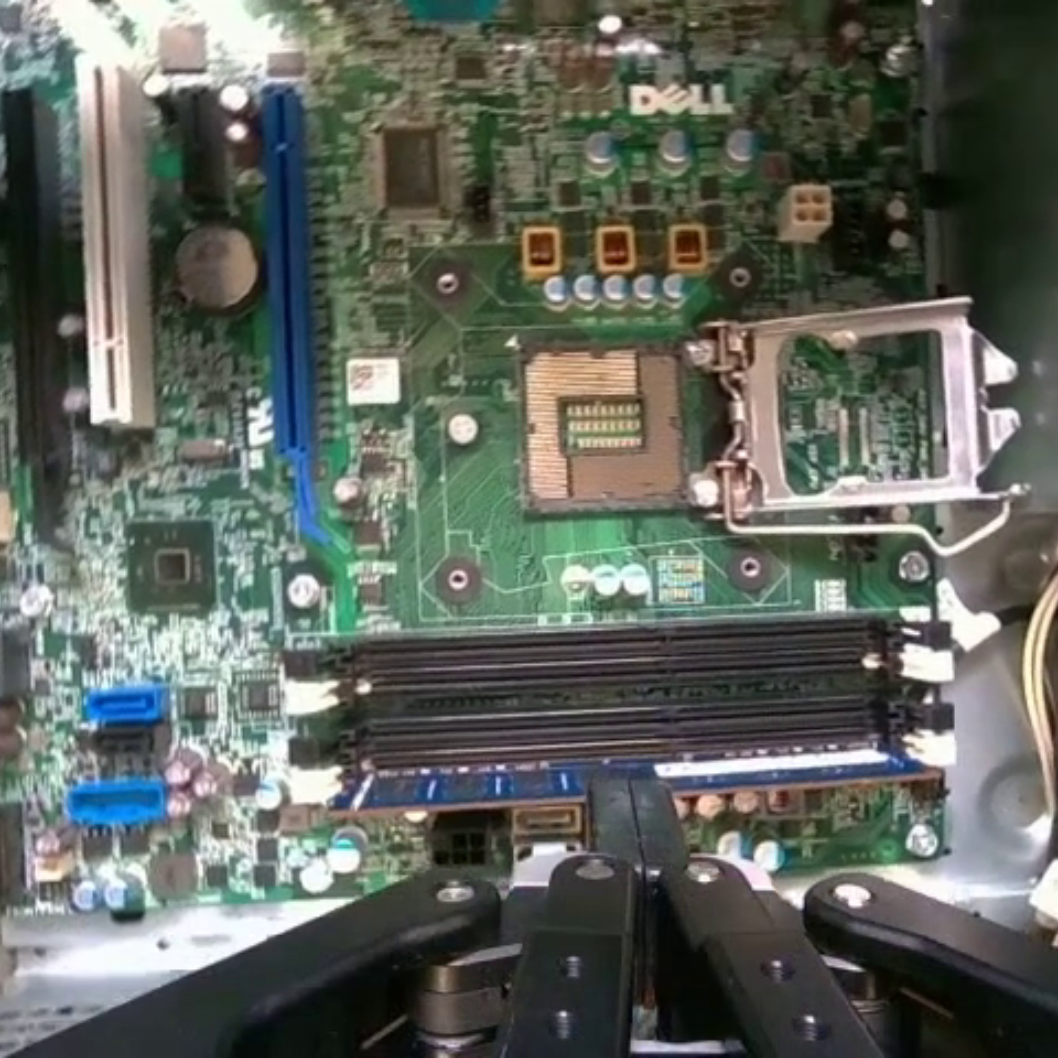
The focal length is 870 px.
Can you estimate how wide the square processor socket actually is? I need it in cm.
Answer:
That'd be about 3.9 centimetres.
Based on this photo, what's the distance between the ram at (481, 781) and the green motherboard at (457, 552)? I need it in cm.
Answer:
Somewhere around 5.7 centimetres.
